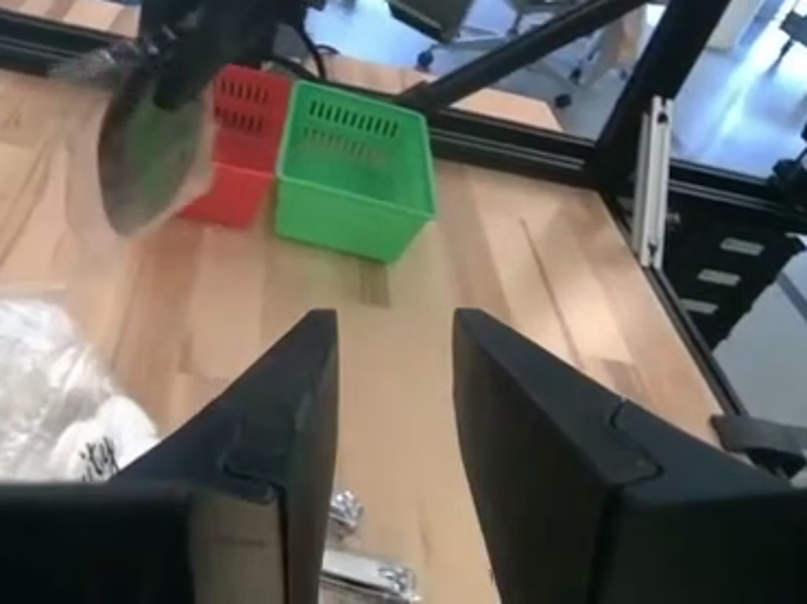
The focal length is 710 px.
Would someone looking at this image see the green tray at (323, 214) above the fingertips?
yes

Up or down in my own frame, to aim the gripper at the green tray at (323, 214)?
down

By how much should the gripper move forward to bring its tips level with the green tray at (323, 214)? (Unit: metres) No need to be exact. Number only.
0.36

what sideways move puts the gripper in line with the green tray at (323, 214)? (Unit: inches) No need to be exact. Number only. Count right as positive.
-1

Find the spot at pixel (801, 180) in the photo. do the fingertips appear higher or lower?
lower

